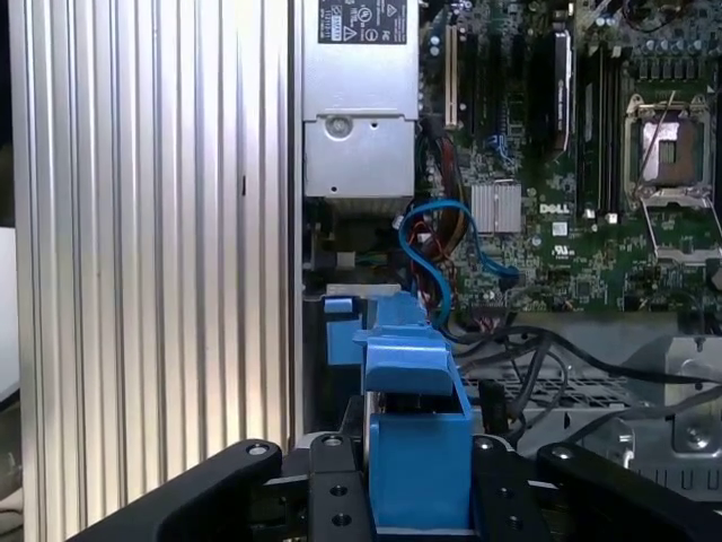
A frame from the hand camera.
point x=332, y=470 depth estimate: 4.0 inches
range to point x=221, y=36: 16.1 inches
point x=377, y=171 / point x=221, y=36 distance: 10.4 inches
